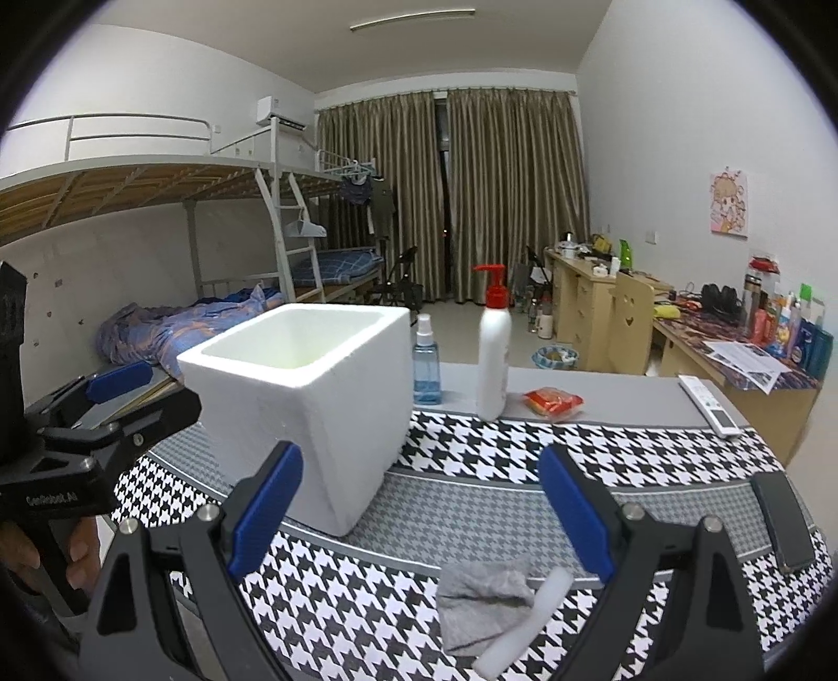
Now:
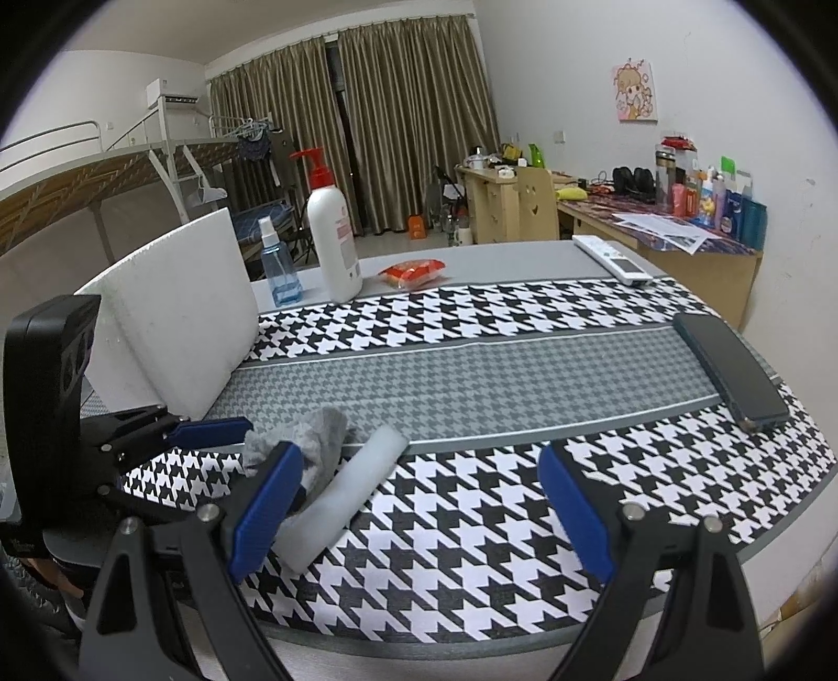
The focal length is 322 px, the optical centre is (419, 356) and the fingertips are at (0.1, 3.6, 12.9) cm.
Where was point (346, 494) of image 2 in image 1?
[532, 622]
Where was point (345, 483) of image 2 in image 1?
[533, 614]
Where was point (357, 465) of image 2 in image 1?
[542, 598]
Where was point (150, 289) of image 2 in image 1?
[343, 399]
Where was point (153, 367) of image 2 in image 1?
[333, 480]
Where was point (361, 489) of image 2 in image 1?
[543, 617]
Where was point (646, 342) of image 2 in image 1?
[731, 499]
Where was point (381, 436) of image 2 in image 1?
[558, 576]
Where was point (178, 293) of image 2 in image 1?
[363, 399]
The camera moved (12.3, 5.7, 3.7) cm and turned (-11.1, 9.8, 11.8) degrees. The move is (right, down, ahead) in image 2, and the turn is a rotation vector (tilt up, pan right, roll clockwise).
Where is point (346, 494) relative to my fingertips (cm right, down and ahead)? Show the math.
Match in image 1: (532, 622)
Lens distortion: too large to triangulate
Depth ≈ 16.3 cm
Right of the camera ≈ -4.0 cm
Down from the camera ≈ 7.6 cm
Offset = (right, down, depth) - fingertips = (-4.0, 7.6, 16.3) - (0.1, 3.6, 12.9) = (-4.1, 4.0, 3.4) cm
Between the fingers? no
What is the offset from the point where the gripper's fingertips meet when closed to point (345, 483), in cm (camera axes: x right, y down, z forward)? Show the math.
Match in image 1: (533, 614)
Lens distortion: too large to triangulate
Depth ≈ 16.9 cm
Right of the camera ≈ -4.2 cm
Down from the camera ≈ 7.2 cm
Offset = (right, down, depth) - fingertips = (-4.2, 7.2, 16.9) - (0.1, 3.6, 12.9) = (-4.3, 3.6, 4.0) cm
Between the fingers? no
